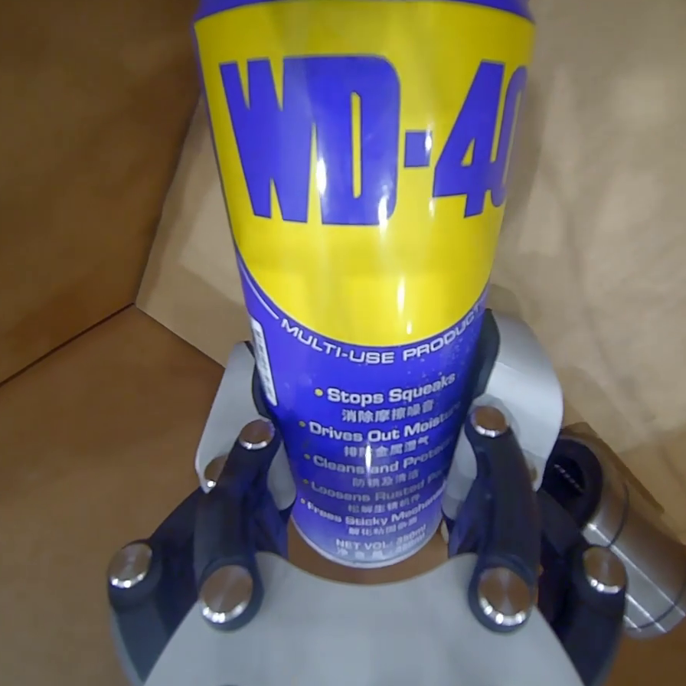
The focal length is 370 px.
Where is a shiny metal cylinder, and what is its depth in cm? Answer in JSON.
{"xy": [623, 524], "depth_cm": 12.0}
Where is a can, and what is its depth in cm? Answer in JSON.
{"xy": [364, 86], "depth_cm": 5.2}
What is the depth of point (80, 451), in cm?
11.1
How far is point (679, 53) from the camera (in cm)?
7.9
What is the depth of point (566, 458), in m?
0.139
